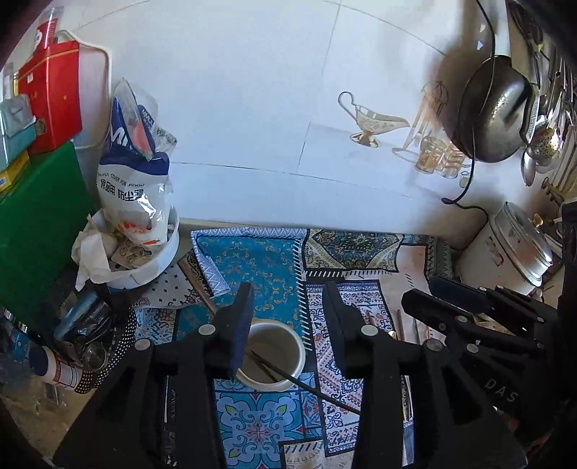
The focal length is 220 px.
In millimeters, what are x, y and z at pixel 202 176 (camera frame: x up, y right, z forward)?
(97, -151, 358)

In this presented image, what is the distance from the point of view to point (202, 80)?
0.243m

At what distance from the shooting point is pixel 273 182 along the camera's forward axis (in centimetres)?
37.9

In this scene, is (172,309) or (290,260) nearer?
(172,309)

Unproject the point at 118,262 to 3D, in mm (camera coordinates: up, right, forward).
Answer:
(-50, -280, 283)

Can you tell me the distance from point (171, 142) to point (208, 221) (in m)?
0.208

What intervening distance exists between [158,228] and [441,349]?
334 millimetres

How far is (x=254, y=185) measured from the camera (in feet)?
1.247

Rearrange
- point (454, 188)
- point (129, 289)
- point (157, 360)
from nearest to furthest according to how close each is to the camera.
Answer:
point (157, 360) < point (129, 289) < point (454, 188)

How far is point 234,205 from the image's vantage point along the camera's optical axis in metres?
0.408

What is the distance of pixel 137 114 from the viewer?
0.584 ft

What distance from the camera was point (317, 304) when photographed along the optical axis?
39.3 cm

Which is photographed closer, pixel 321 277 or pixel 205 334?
pixel 205 334

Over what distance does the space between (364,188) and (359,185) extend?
0.014 meters

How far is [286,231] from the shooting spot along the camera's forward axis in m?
0.431

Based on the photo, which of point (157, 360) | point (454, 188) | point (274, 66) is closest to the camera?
point (157, 360)

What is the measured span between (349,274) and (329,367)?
0.206 meters

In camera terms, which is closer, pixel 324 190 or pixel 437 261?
pixel 324 190

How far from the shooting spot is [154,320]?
11.84 inches

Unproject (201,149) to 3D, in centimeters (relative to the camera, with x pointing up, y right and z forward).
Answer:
(13.5, -14.2, 32.3)

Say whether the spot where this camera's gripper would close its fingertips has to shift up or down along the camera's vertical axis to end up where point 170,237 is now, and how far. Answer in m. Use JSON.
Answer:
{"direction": "up", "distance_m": 0.027}

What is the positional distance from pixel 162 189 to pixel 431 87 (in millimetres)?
441

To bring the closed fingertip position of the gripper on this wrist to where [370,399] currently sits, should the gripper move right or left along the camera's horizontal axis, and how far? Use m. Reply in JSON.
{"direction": "right", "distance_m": 0.024}

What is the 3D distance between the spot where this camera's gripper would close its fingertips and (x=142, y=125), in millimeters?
227

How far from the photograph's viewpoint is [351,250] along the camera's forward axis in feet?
1.611

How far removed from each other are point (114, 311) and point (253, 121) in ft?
1.173

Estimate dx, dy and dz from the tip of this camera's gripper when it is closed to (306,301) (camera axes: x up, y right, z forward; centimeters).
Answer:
(-9.2, 3.3, 26.3)
